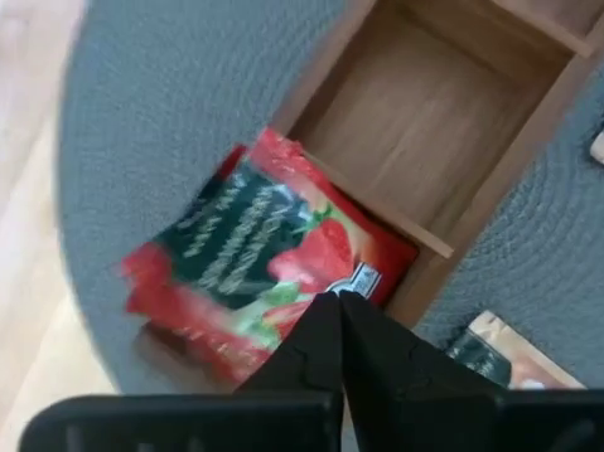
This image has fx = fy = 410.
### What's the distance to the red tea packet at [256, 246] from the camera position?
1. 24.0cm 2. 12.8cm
2

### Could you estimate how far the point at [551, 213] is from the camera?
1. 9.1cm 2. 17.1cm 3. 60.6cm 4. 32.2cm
2

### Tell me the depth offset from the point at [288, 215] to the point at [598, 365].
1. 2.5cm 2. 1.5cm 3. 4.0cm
3

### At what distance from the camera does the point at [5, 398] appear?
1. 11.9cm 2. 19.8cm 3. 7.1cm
2

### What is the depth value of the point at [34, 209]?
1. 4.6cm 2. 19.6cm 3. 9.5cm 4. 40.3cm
2

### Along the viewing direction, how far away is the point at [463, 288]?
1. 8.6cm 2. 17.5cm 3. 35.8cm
2

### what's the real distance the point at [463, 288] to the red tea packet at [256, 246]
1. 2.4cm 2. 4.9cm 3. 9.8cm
3

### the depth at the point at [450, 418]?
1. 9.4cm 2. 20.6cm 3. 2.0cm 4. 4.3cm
4

